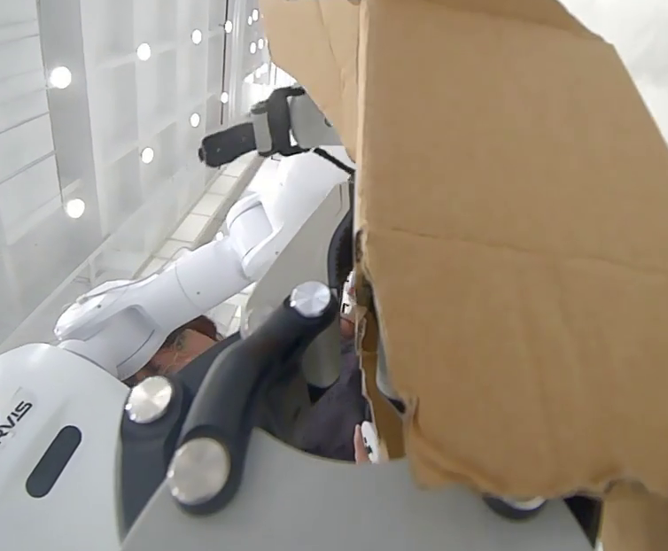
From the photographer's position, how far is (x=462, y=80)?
91 millimetres

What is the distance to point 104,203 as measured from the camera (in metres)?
5.207

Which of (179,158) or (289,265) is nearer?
(289,265)

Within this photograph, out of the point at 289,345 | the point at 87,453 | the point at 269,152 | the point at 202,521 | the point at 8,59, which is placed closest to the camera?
the point at 202,521

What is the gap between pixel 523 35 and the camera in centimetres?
9.8

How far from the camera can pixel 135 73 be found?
16.878 ft

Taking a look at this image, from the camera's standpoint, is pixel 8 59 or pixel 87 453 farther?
pixel 8 59

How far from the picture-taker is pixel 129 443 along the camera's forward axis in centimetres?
7.6

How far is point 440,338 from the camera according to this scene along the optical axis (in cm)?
6.8

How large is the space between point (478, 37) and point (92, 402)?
55.3 cm

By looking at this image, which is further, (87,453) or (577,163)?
(87,453)

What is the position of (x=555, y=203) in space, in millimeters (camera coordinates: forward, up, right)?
(79, 14, 44)

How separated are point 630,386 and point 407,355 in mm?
36

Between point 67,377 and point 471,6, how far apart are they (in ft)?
1.879

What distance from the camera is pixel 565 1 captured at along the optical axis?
0.352m

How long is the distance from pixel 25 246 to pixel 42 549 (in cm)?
508.3

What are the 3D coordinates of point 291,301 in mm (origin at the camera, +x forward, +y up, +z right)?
(90, -5, -9)

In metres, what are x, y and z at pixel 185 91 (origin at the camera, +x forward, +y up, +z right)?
(6.203, 2.773, -2.298)

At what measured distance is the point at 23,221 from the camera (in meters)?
4.484

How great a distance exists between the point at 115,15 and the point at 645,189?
6.031 m

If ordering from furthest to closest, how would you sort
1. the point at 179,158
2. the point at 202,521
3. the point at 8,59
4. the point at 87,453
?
the point at 179,158
the point at 8,59
the point at 87,453
the point at 202,521

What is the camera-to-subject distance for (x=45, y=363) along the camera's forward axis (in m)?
0.534

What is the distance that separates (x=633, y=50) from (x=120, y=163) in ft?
19.869
